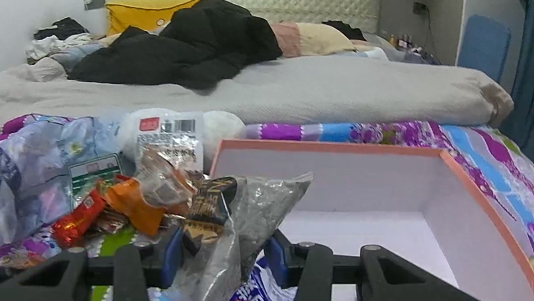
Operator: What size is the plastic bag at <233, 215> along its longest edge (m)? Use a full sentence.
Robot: Measured along its longest side, the plastic bag at <233, 215> is about 0.059 m.
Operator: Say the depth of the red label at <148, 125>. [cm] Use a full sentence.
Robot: The range from the camera to the red label at <148, 125> is 47.6 cm.
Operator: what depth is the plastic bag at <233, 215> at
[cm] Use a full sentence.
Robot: The depth of the plastic bag at <233, 215> is 12.5 cm.
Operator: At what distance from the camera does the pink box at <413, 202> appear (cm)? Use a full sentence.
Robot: The z-distance from the camera to the pink box at <413, 202> is 39.9 cm.
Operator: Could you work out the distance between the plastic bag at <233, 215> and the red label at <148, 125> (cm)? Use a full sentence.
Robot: In the real scene, the plastic bag at <233, 215> and the red label at <148, 125> are separated by 38.1 cm, point to point.
